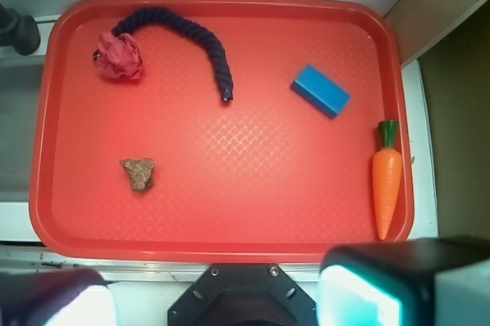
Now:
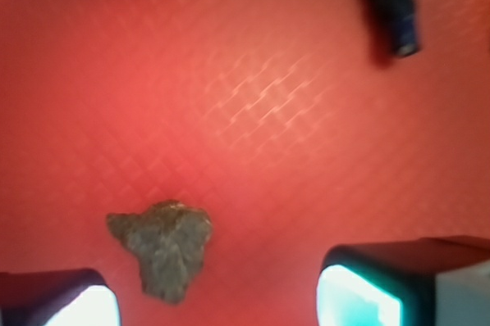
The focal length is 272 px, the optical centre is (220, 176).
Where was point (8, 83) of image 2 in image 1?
[81, 122]
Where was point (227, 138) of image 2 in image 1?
[164, 138]
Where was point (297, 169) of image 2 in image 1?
[191, 148]
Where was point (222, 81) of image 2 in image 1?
[161, 118]
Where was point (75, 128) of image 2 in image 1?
[107, 138]
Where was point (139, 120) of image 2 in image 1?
[131, 134]
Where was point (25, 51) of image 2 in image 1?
[88, 111]
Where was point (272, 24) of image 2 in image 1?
[179, 96]
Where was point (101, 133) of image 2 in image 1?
[117, 139]
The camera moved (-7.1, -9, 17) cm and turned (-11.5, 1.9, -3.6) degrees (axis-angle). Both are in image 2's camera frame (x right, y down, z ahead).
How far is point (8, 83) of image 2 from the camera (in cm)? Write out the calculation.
In image 1: (81, 122)
Lens distortion: too large to triangulate
Depth ≈ 10.8 cm
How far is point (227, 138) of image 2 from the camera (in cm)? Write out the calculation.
In image 1: (164, 138)
Lens distortion: small
Without the rotation = (164, 138) rotated by (11.5, -1.9, 3.6) degrees = (156, 75)
Disparity in x = 156 - 227 = -71 px
Pixels from centre = 156 - 220 = -64 px
Depth = (focal length * move right - pixels from centre * move ahead) / disparity = (272 * (-7.1) - (-64) * 17) / (-71) = (-1931.2 - (-1088)) / (-71) = -843.2 / (-71) = 11.9 cm
